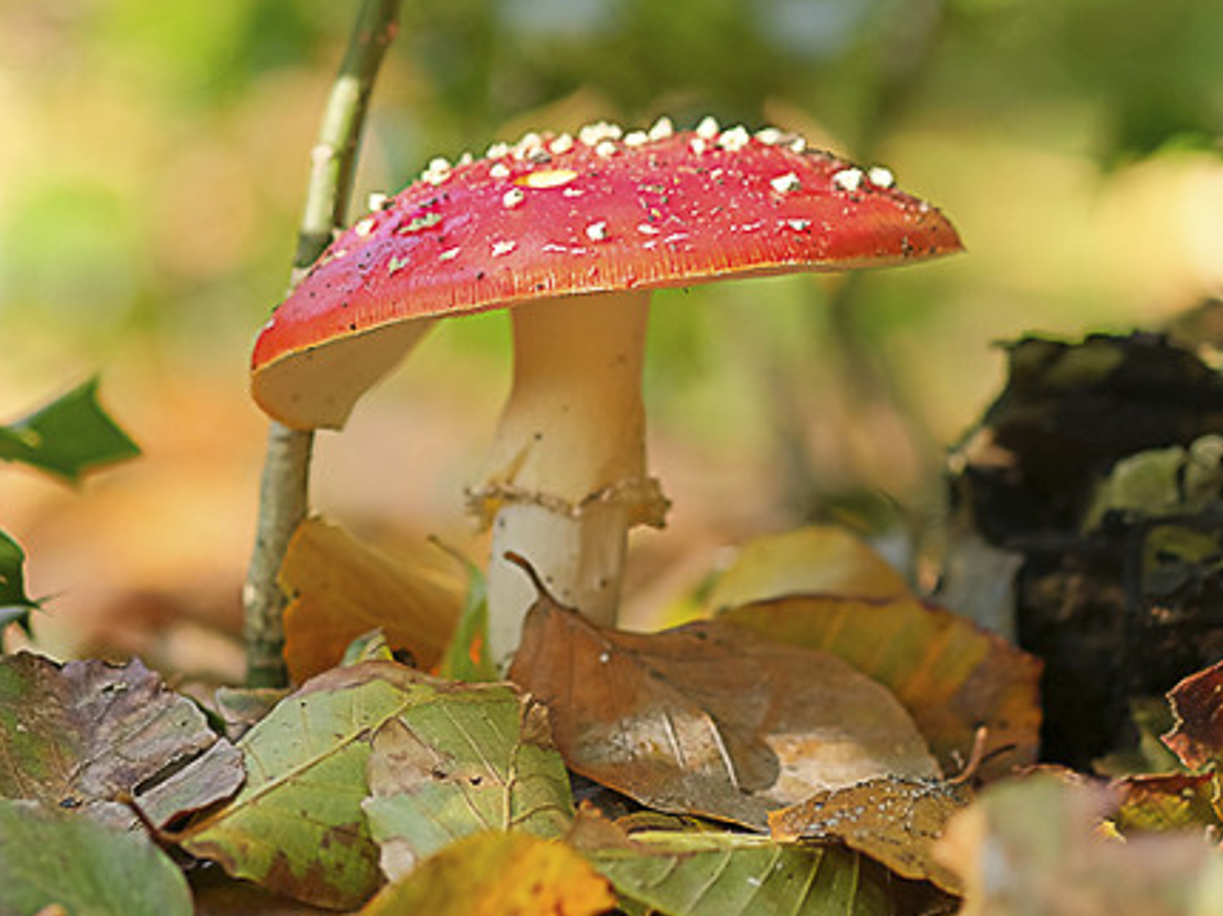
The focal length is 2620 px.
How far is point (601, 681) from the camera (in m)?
0.434
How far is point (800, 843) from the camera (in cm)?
37.3
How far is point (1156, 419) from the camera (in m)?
0.519
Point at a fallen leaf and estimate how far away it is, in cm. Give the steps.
Location: (712, 715)
Opposite edges: (516, 678), (934, 760)
Span in pixels = sqrt((934 - 516)**2 + (760 - 678)**2) = 426 px
Actual span ~ 7.1 cm
Distance = focal length * actual span / span in pixels = 2620 * 7.1 / 426 = 43.7 cm
